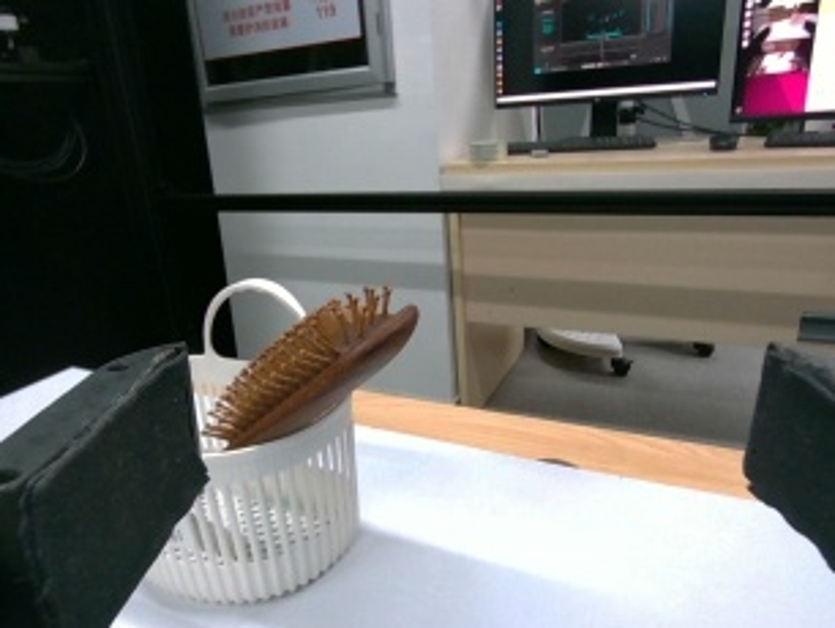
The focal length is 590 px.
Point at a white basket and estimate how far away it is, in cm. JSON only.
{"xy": [266, 533], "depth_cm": 30.8}
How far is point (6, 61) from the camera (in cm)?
128.1
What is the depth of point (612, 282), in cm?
141.0
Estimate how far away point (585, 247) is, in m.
1.40
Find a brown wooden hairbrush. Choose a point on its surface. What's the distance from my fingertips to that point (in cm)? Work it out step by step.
Where the fingertips would meet: pixel (465, 373), depth ~ 11.2 cm
Brown wooden hairbrush: pixel (345, 339), depth ~ 27.3 cm
Forward = object depth - fingertip depth = 27.3 - 11.2 = 16.1 cm
Right of the fingertips ~ -4.2 cm
Down from the fingertips ~ -0.3 cm
Straight-line distance = sqrt(forward**2 + right**2 + down**2) = sqrt(16.1**2 + (-4.2)**2 + (-0.3)**2) = 16.6 cm
